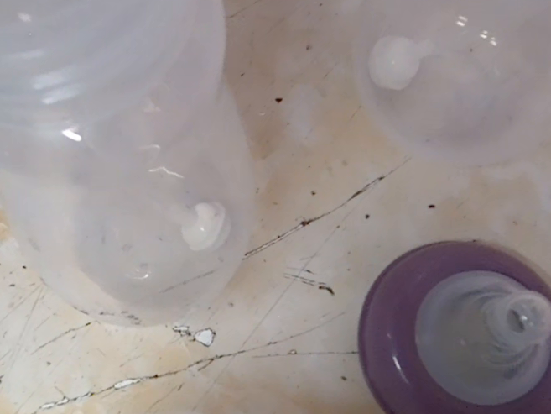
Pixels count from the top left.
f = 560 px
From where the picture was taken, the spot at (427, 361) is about 18 cm away.
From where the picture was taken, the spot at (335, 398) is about 20 cm away.
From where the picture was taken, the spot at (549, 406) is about 19 cm away.
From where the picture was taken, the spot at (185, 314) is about 20 cm away.
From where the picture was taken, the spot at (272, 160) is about 23 cm away.
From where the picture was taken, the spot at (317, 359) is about 20 cm away.
